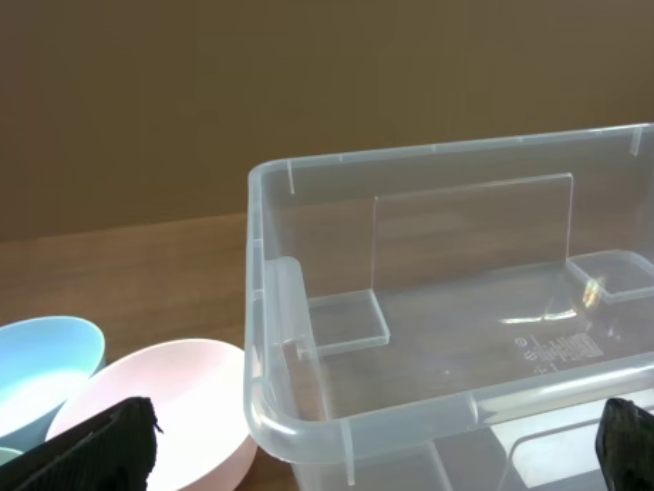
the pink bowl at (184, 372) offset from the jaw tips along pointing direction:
17.4 centimeters
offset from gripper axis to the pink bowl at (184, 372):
left 13.2 centimeters, then down 13.4 centimeters
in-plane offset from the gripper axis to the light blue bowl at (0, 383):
left 27.6 centimeters, then down 15.6 centimeters
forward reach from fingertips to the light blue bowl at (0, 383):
18.6 centimeters
